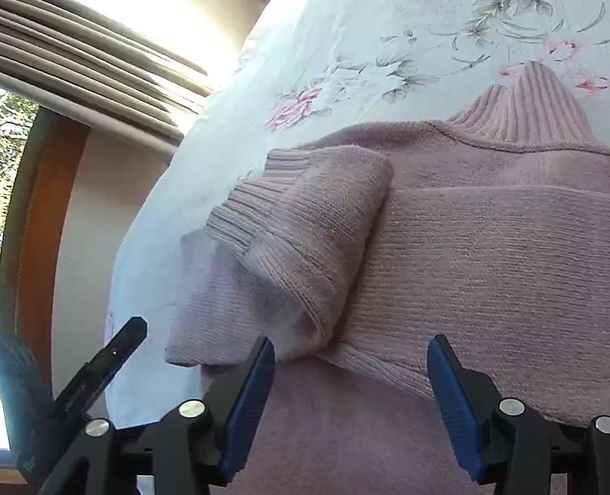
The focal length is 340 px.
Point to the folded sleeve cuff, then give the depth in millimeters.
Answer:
(272, 221), 205 millimeters

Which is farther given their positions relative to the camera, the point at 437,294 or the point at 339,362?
the point at 339,362

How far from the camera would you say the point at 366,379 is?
175mm

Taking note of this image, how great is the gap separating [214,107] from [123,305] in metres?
0.413

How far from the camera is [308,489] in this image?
0.613ft

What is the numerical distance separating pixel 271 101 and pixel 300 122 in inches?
5.79

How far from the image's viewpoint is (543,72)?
22.4 centimetres

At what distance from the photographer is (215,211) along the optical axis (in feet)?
0.832

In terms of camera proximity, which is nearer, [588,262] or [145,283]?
[588,262]

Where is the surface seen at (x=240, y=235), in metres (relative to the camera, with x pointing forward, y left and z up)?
(0.228, 0.043, 0.008)

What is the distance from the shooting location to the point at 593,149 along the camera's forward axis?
0.149 meters

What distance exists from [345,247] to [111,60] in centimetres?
105.0

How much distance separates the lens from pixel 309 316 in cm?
17.9

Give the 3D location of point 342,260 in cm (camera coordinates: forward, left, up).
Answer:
(18.0, -2.0, -0.7)

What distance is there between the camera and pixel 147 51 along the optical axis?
0.885 metres

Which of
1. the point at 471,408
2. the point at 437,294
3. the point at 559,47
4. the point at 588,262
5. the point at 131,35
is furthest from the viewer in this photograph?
the point at 131,35

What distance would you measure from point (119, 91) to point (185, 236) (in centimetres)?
76.6

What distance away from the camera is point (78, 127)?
0.893m
